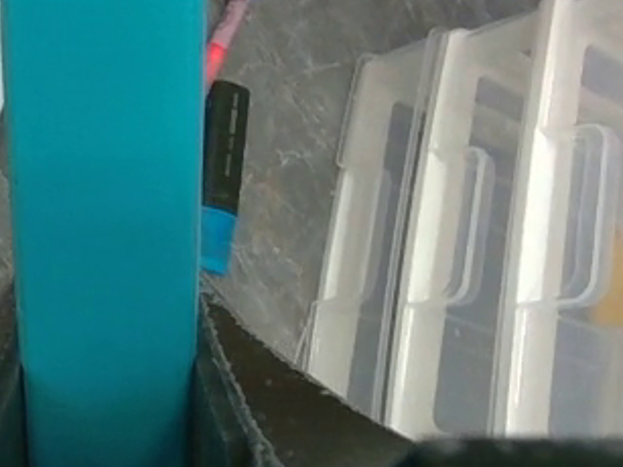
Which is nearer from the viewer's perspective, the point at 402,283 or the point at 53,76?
the point at 53,76

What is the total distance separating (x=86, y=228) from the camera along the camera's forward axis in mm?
93

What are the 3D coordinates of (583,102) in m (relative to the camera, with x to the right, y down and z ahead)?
(0.119, -0.060, 0.427)

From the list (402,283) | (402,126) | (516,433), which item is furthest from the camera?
(402,126)

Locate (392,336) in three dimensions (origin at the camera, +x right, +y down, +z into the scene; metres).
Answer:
(0.038, 0.051, 0.466)

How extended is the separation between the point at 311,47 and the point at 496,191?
15.1 centimetres

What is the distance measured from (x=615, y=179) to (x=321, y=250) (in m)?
0.176

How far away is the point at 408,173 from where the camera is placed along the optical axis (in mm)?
484

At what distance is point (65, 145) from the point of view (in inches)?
3.50

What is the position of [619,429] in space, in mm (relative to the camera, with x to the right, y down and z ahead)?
(113, 73, 369)

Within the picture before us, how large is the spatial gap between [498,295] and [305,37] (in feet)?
0.648

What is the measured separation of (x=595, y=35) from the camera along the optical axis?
1.427 ft

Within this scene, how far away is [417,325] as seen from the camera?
0.461m

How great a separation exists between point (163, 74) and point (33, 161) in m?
0.016

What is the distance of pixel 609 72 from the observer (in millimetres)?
421

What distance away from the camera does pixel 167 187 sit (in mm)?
94

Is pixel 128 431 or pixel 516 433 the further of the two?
pixel 516 433

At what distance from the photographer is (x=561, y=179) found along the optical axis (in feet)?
1.391

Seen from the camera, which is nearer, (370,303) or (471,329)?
(471,329)

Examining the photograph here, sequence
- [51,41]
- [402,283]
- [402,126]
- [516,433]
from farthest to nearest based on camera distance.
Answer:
1. [402,126]
2. [402,283]
3. [516,433]
4. [51,41]

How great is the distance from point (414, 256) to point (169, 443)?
14.47 inches

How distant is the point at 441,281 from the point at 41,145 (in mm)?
385

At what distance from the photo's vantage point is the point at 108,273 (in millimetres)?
96
